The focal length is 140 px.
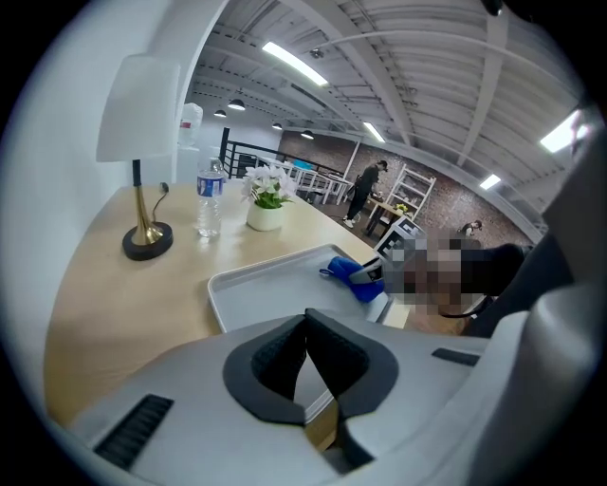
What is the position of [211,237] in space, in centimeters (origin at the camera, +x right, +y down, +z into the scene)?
(-25.5, -0.6, 35.1)

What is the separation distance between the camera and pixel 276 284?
28.8 cm

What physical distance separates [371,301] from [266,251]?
29.6cm

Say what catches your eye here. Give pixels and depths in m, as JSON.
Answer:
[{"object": "tray", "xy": [256, 289], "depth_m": 0.259}, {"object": "cloth", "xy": [355, 282], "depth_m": 0.330}]

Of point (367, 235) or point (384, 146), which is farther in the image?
point (384, 146)

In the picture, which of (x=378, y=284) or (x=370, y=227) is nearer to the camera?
(x=378, y=284)

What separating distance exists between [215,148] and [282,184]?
0.631 ft

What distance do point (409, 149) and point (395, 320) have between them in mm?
5533

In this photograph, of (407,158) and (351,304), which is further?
(407,158)

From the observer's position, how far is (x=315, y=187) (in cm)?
417.8

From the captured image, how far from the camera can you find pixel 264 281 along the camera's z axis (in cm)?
28.2

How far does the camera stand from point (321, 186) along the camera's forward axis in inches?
170.13

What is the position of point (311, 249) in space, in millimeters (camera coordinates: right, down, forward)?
(18, 27, 407)

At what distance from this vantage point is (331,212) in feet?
11.884

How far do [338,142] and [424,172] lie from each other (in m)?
3.384

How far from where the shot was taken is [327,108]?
355.0cm

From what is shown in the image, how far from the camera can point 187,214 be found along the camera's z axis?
39.5 cm

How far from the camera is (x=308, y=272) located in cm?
34.8
